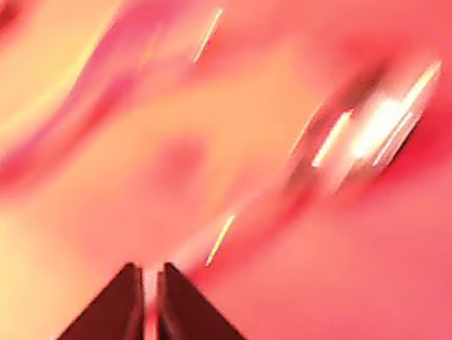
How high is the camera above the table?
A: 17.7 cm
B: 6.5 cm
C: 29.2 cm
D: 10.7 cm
C
